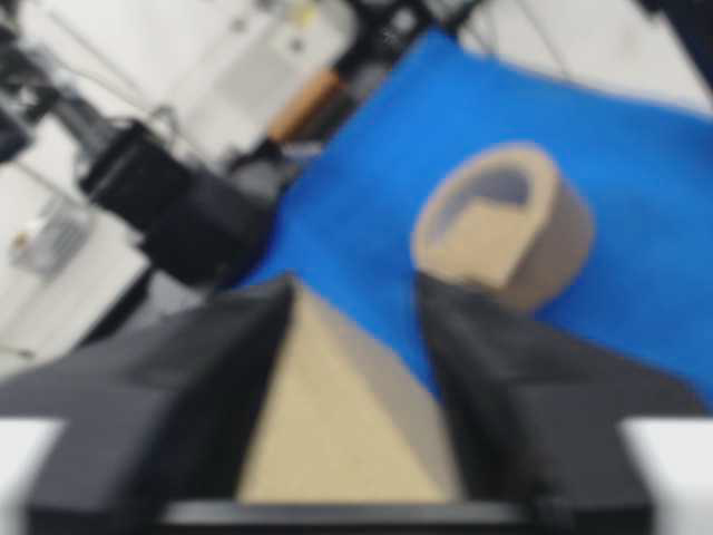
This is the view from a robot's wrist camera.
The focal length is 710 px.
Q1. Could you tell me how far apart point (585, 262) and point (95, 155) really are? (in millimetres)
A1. Just about 507 mm.

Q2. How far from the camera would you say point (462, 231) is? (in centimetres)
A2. The camera is 43.7 cm from point (462, 231).

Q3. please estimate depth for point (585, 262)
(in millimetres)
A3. About 416 mm from the camera.

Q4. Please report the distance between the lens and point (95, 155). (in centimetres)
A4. The camera is 71.6 cm from point (95, 155).

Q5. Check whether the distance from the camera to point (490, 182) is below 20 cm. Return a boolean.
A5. False

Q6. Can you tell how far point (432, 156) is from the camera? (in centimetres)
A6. I'd estimate 60.8 cm.

